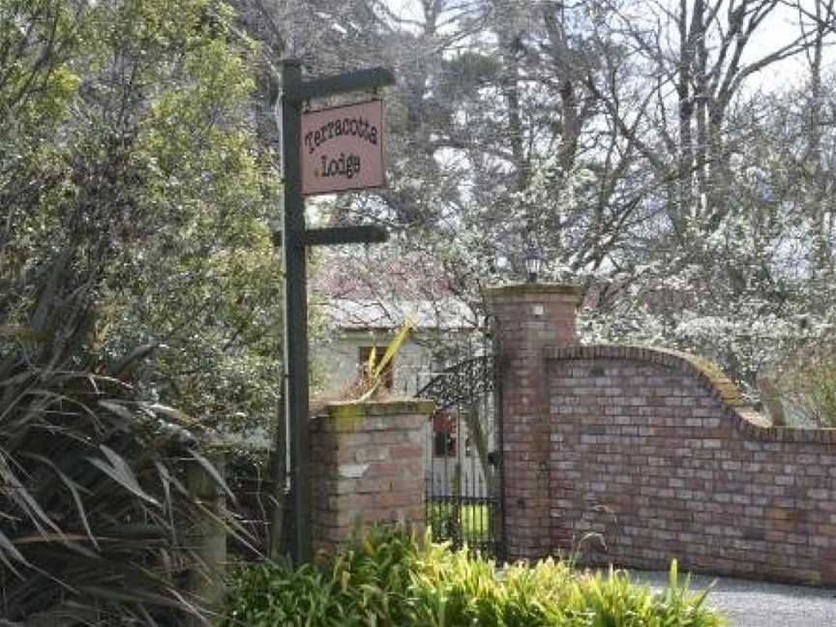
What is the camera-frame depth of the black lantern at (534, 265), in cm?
1037.5
